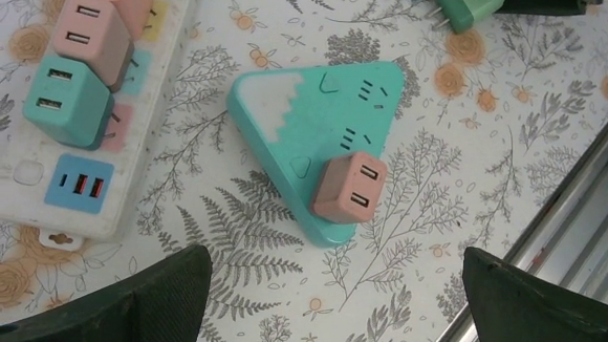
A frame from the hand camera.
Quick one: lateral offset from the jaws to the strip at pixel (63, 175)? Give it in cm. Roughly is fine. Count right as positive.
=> -17
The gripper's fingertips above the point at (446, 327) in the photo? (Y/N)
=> Y.
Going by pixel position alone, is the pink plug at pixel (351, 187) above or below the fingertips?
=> Above.
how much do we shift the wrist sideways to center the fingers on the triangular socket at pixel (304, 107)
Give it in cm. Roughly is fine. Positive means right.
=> -2
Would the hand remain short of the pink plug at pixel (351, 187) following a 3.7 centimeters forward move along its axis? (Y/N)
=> Y.
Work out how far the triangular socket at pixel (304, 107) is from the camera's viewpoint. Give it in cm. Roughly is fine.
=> 29
